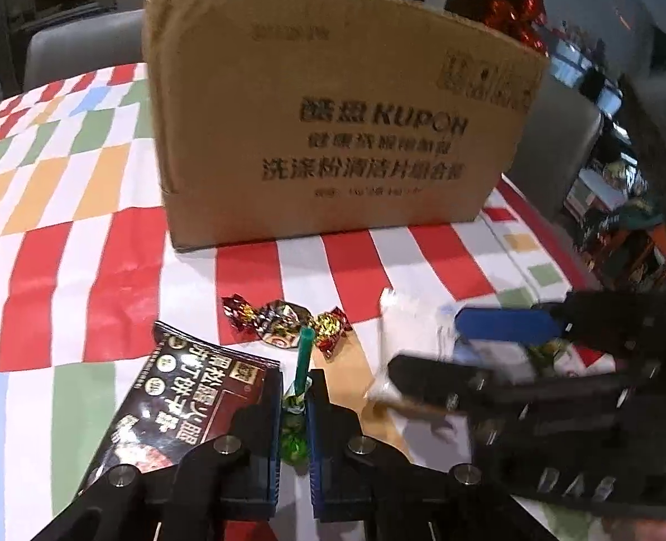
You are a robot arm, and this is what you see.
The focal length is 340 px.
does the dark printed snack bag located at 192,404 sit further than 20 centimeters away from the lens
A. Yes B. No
B.
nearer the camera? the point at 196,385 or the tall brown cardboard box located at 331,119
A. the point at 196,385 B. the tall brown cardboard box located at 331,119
A.
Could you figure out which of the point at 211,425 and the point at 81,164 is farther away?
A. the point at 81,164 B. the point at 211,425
A.
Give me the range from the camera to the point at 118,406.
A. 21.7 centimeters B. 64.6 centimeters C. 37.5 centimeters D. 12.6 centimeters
D.
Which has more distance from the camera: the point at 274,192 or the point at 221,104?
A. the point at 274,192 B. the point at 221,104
A.
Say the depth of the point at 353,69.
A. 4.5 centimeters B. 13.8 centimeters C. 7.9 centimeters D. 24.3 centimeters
B.
